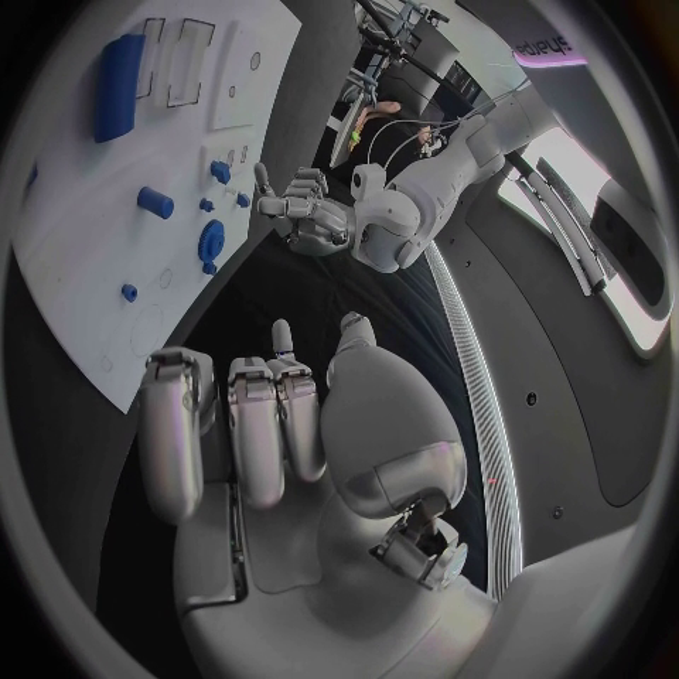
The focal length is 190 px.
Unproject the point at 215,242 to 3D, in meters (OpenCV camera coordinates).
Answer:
(-0.185, -0.120, 0.252)

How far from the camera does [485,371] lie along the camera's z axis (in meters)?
1.197

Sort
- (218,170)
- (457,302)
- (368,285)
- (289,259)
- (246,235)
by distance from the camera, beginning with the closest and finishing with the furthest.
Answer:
1. (218,170)
2. (246,235)
3. (289,259)
4. (368,285)
5. (457,302)

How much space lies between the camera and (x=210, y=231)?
232mm

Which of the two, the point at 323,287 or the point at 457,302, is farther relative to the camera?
the point at 457,302

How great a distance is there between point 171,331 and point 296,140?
0.455 meters

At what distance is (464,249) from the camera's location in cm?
190.6

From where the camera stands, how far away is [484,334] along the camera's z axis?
1343 millimetres

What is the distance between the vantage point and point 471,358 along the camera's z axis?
1378 millimetres

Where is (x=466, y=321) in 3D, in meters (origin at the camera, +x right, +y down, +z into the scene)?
(1.281, -0.127, 1.581)

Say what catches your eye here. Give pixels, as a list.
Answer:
- bright panel [644, 330]
- grey wall [559, 303]

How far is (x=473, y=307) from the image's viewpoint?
1556mm

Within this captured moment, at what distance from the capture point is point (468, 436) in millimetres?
1038

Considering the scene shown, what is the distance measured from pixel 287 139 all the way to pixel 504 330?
170.3 cm

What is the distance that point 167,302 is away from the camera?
0.200 metres

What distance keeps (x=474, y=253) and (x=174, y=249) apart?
8.037 ft

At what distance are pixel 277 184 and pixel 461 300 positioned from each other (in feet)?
6.544

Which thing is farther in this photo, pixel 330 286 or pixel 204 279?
pixel 330 286
